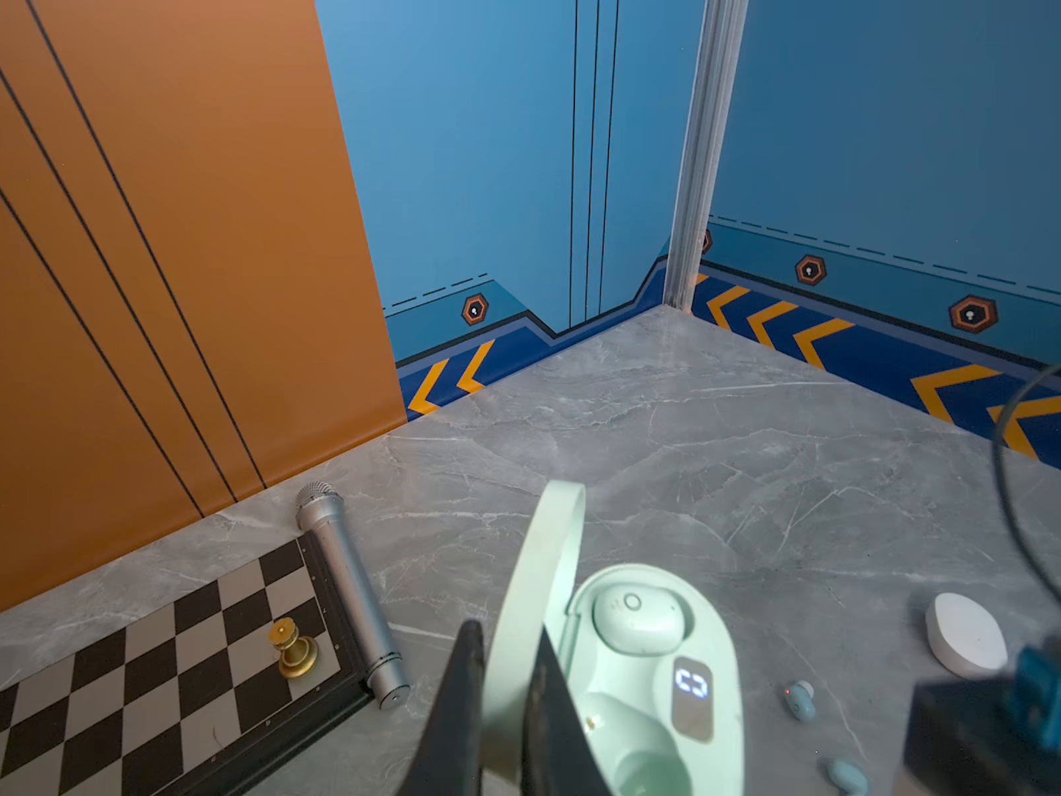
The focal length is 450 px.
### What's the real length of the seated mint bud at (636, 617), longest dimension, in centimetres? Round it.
Best guess, 2 cm.

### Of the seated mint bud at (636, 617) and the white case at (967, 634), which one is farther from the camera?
Looks like the white case.

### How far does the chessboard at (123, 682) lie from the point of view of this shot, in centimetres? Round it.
Looks like 35 cm.

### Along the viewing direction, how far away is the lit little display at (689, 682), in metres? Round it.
About 0.10 m.

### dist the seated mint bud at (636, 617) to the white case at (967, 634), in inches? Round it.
Approximately 17 in.

